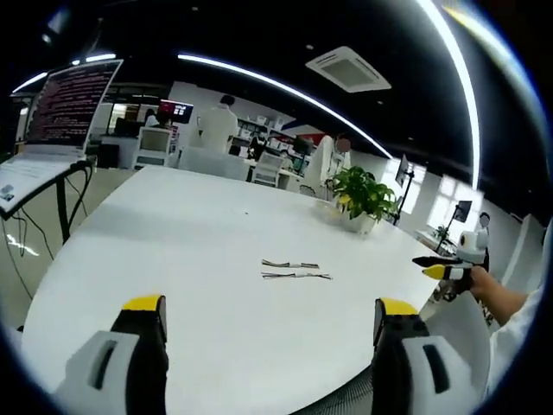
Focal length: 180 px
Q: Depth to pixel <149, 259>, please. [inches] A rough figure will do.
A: 11 in.
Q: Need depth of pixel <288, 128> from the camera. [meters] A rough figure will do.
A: 5.73 m.
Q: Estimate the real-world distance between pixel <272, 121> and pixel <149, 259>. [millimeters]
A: 6059 mm.
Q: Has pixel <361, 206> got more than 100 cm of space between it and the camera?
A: Nope.
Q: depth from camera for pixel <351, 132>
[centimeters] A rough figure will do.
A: 552 cm.
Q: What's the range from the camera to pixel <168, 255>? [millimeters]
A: 311 mm.
